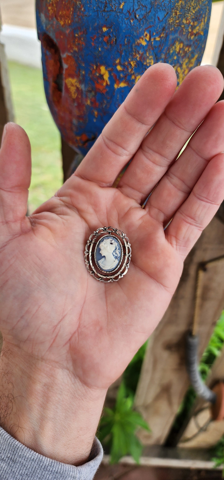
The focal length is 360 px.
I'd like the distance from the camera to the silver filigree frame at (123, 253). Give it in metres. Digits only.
0.192
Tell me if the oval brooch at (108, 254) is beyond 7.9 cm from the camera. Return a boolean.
True
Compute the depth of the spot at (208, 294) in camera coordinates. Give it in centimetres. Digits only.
25.6
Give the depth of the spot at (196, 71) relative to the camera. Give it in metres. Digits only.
0.153
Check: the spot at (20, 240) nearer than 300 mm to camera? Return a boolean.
True
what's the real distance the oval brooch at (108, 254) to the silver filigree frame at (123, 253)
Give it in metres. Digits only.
0.009
